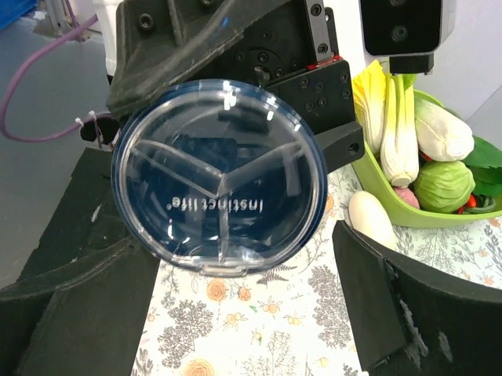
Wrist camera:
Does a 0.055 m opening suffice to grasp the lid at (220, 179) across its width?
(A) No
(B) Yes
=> (A) No
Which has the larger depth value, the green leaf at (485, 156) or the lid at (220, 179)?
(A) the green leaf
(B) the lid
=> (A) the green leaf
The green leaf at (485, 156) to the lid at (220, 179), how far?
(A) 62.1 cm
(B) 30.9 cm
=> (A) 62.1 cm
